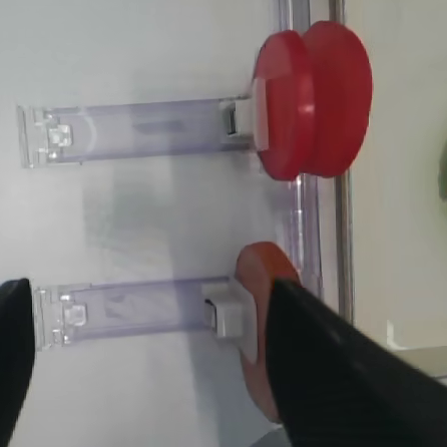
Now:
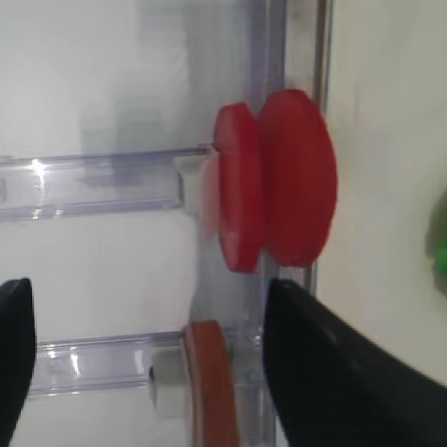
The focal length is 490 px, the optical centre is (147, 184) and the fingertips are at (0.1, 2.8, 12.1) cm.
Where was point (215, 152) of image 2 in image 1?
[262, 80]
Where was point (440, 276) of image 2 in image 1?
out of view
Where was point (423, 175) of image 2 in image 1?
[433, 115]
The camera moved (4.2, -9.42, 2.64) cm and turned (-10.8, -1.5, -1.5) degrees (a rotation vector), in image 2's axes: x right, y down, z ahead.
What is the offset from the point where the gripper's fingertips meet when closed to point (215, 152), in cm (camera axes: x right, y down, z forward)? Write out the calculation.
In image 1: (262, 80)
Lens distortion: small
Without the rotation = (262, 80) rotated by (10.8, 1.5, 1.5) degrees = (287, -19)
Parallax in y = -19 − 152 = -171 px
Pixels from centre = -19 − 184 = -203 px
Depth = (focal length × move down − pixels from centre × move ahead) / parallax = (490 × (-9.42) − (-203) × 2.64) / (-171) = (-4615.8 − (-535.92)) / (-171) = -4079.88 / (-171) = 23.9 cm
Right of the camera = (x − centre x) × depth / focal length = (215 − 147) × 23.9 / 490 = 3.3 cm
Down from the camera = (y − centre y) × depth / focal length = (152 − 184) × 23.9 / 490 = -1.6 cm
From the fingertips = (right, down, depth) − fingertips = (3.3, -1.6, 23.9) − (0.1, 2.8, 12.1) = (3.2, -4.4, 11.8) cm
Between the fingers? no
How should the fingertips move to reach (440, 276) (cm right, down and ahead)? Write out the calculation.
In image 1: out of view, so can't triangulate
Depth ≈ 29.9 cm
Right of the camera ≈ 17.7 cm
Down from the camera ≈ 5.5 cm
From the fingertips = (right, down, depth) − fingertips = (17.7, 5.5, 29.9) − (0.1, 2.8, 12.1) = (17.6, 2.7, 17.8) cm
Between the fingers? no
